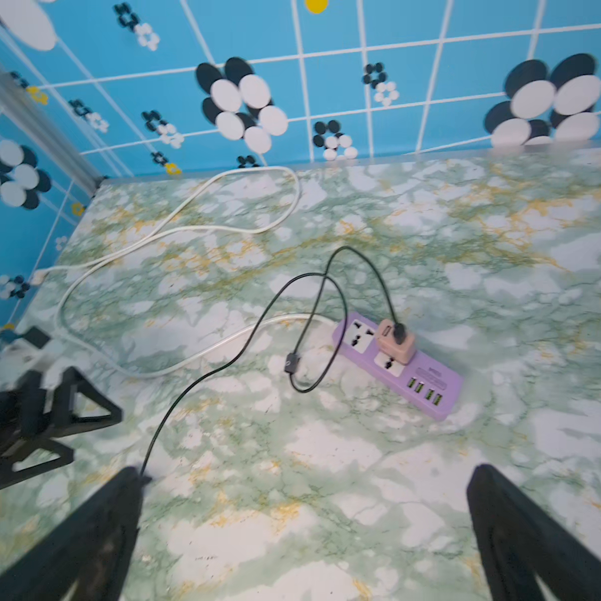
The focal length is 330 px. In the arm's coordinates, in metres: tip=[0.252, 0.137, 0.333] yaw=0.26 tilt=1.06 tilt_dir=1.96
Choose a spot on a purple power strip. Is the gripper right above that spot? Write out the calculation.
Purple power strip: pixel (423, 380)
Where the gripper would land: (369, 520)
Gap right in the picture ≈ 0.076 m
Gap up in the picture ≈ 0.123 m
Picture right, in the arm's axes = (cos(yaw), sin(yaw)) = (cos(0.26), sin(0.26)) = (0.966, 0.257)
Picture up, in the arm's axes = (-sin(yaw), cos(yaw)) = (-0.257, 0.966)
Move = gap right * picture right + gap up * picture up = 0.076 * (0.966, 0.257) + 0.123 * (-0.257, 0.966) = (0.042, 0.138) m
New position = tip + move = (0.252, 0.137) + (0.042, 0.138) = (0.294, 0.275) m
Length of the move = sqrt(0.042^2 + 0.138^2) = 0.144 m
Lined up (within 0.02 m)? 0.144 >= 0.02, so no
